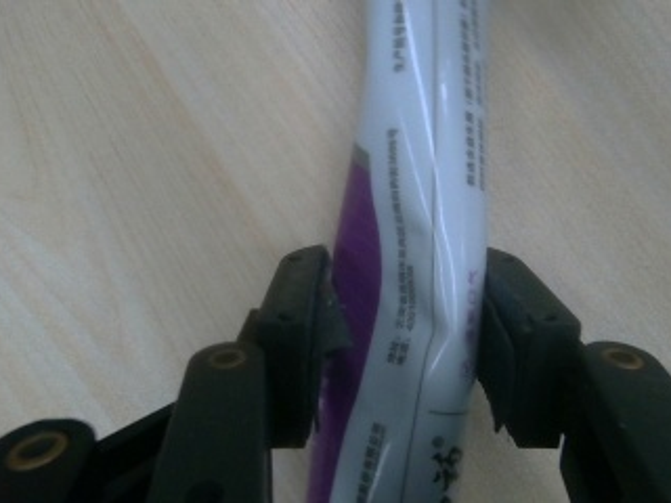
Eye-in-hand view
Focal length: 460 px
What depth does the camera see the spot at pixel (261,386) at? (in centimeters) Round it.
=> Approximately 6 centimeters.
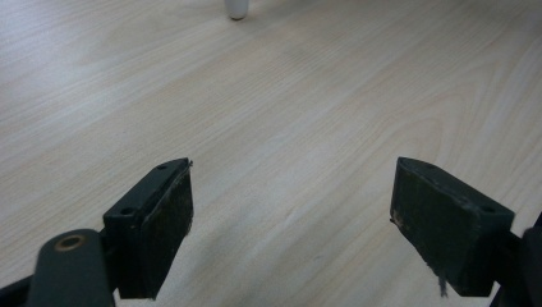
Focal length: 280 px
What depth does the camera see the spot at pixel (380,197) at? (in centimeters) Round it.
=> Approximately 14 centimeters.
